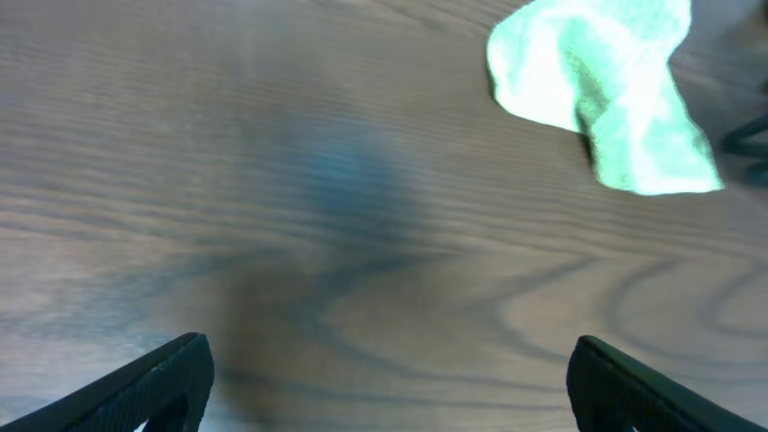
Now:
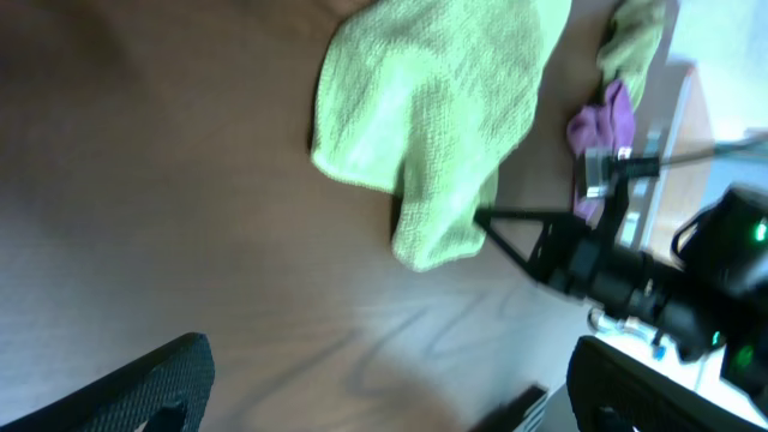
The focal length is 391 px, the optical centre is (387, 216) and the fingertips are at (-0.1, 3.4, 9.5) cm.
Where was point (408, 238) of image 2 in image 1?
[609, 152]
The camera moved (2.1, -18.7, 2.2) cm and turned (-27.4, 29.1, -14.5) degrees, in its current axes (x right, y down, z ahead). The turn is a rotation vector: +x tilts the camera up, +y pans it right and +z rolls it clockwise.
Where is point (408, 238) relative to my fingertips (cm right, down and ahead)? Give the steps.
In image 1: (609, 152)
Lens distortion: small
With the camera's turn undone = (609, 152) rotated by (27.4, -29.1, 14.5) degrees = (439, -8)
Shift in y = -8 - 238 = -246 px
Pixels from centre = -8 - 216 = -224 px
Depth = (focal length * move down - pixels from centre * move ahead) / shift = (391 * (-18.7) - (-224) * 2.2) / (-246) = (-7311.7 - (-492.8)) / (-246) = -6818.9 / (-246) = 27.7 cm
Right of the camera = (x - centre x) * depth / focal length = (408 - 387) * 27.7 / 391 = 1.5 cm
Down from the camera = (y - centre y) * depth / focal length = (238 - 216) * 27.7 / 391 = 1.6 cm
From the fingertips = (right, down, depth) - fingertips = (1.5, 1.6, 27.7) - (-0.1, 3.4, 9.5) = (1.6, -1.8, 18.2) cm
Is that point where the fingertips would close? no
